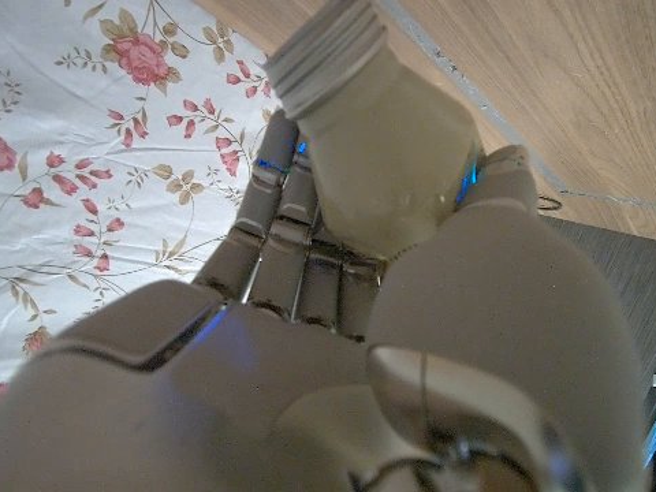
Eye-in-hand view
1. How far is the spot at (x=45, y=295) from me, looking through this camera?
Estimated at 39.4cm.
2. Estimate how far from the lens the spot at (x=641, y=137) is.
The camera is 29.3cm from the spot at (x=641, y=137).
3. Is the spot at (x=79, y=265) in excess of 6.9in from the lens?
Yes
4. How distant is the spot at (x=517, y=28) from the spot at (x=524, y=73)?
That's roughly 5.4cm.
